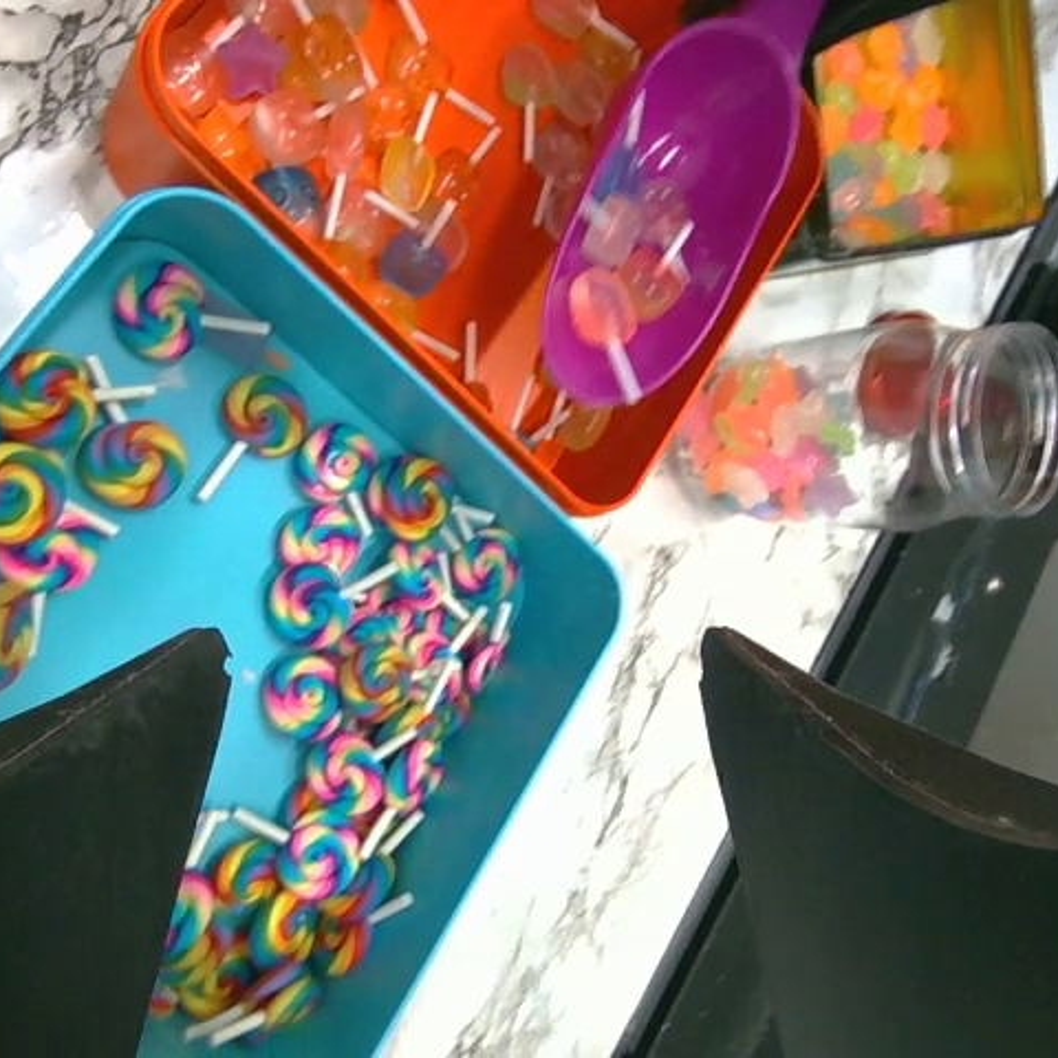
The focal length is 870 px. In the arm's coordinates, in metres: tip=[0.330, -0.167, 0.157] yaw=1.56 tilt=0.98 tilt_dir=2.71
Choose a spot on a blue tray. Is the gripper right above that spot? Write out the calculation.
Blue tray: pixel (186, 563)
Spot straight below the gripper: (245, 596)
Gap right in the picture ≈ -0.017 m
Gap up in the picture ≈ 0.011 m
Picture right, in the arm's axes = (cos(yaw), sin(yaw)) = (cos(1.56), sin(1.56)) = (0.011, 1.000)
Picture up, in the arm's axes = (-sin(yaw), cos(yaw)) = (-1.000, 0.011)
Move = gap right × picture right + gap up × picture up = -0.017 × (0.011, 1.000) + 0.011 × (-1.000, 0.011) = (-0.011, -0.017) m
Goal = tip + move = (0.330, -0.167) + (-0.011, -0.017) = (0.319, -0.184) m
Distance to move = √((-0.011)² + (-0.017)²) = 0.02025 m
Lined up (within 0.02 m)? 0.02025 ≥ 0.02, so no
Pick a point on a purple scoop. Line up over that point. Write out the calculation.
Purple scoop: pixel (719, 89)
Spot straight below the gripper: (245, 596)
Gap right in the picture ≈ 0.127 m
Gap up in the picture ≈ 0.156 m
Picture right, in the arm's axes = (cos(yaw), sin(yaw)) = (cos(1.56), sin(1.56)) = (0.011, 1.000)
Picture up, in the arm's axes = (-sin(yaw), cos(yaw)) = (-1.000, 0.011)
Move = gap right × picture right + gap up × picture up = 0.127 × (0.011, 1.000) + 0.156 × (-1.000, 0.011) = (-0.155, 0.129) m
Goal = tip + move = (0.330, -0.167) + (-0.155, 0.129) = (0.175, -0.038) m
Distance to move = √((-0.155)² + 0.129²) = 0.202 m
Lined up before moving (within 0.02 m)? 0.202 ≥ 0.02, so no
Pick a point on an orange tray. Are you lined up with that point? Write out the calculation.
Orange tray: pixel (150, 142)
Spot straight below the gripper: (245, 596)
Gap right in the picture ≈ -0.034 m
Gap up in the picture ≈ 0.116 m
Picture right, in the arm's axes = (cos(yaw), sin(yaw)) = (cos(1.56), sin(1.56)) = (0.011, 1.000)
Picture up, in the arm's axes = (-sin(yaw), cos(yaw)) = (-1.000, 0.011)
Move = gap right × picture right + gap up × picture up = -0.034 × (0.011, 1.000) + 0.116 × (-1.000, 0.011) = (-0.116, -0.033) m
Goal = tip + move = (0.330, -0.167) + (-0.116, -0.033) = (0.214, -0.200) m
Distance to move = √((-0.116)² + (-0.033)²) = 0.121 m
Lined up (within 0.02 m)? 0.121 ≥ 0.02, so no
